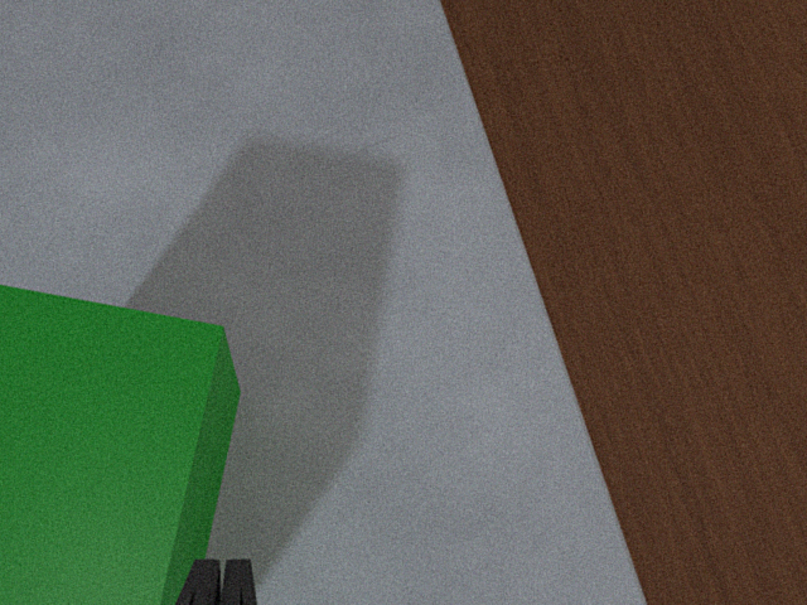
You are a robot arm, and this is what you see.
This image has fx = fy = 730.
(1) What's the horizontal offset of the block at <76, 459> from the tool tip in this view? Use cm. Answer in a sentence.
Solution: With respect to the gripper tips, the lateral displacement of the block at <76, 459> is 3.5 centimeters to the left.
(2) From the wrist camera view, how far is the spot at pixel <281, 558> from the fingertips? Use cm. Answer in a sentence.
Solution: The straight-line distance between the gripper tips and the spot at pixel <281, 558> is 12.0 centimeters.
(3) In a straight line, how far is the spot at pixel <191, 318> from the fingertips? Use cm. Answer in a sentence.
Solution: The distance separating the spot at pixel <191, 318> from the fingertips is 14.2 centimeters.
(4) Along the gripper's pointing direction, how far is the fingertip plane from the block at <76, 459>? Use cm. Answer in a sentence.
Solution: The approach-axis offset between the TCP and the block at <76, 459> is 4.8 centimeters.
